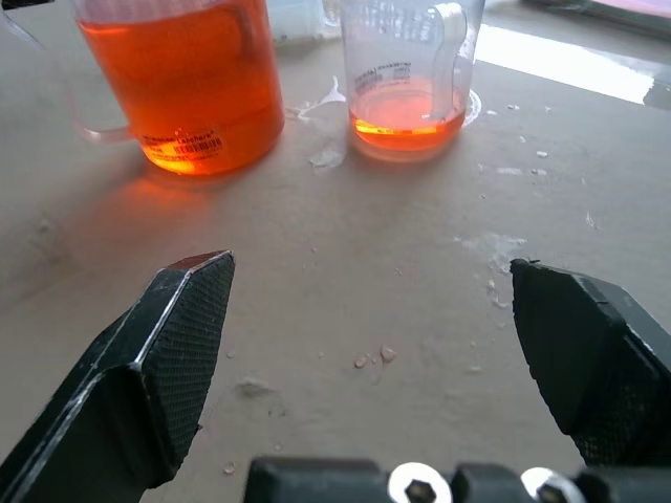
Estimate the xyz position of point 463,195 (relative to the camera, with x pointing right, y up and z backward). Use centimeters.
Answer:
(6.4, 2.8, -20.6)

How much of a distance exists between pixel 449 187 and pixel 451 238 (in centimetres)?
3.8

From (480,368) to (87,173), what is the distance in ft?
0.775

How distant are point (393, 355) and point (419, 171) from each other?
0.111 meters

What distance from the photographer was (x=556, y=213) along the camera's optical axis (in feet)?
0.629

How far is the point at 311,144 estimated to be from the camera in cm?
24.8

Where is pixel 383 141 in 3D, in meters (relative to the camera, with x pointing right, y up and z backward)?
(0.028, 0.063, -0.236)

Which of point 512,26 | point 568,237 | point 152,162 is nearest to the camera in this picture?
point 568,237

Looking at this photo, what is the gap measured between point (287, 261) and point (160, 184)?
0.099 m

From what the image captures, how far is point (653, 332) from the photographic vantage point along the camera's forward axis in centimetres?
6.5

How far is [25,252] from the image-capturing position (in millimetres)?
207

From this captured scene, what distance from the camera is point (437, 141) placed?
23.4 centimetres

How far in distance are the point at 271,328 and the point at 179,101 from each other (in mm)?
124

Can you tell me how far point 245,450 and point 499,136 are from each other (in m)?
0.207

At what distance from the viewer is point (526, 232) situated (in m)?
0.185

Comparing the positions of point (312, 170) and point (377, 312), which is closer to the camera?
point (377, 312)

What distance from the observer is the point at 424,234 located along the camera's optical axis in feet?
0.621

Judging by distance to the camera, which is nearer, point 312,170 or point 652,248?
point 652,248

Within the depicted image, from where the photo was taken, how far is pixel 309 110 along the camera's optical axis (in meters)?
0.275

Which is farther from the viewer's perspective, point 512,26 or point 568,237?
point 512,26

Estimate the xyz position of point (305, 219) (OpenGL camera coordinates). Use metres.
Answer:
(-0.013, 0.016, -0.201)

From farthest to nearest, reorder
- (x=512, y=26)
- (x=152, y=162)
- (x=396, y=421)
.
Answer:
(x=512, y=26)
(x=152, y=162)
(x=396, y=421)

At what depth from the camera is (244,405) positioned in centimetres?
14.2
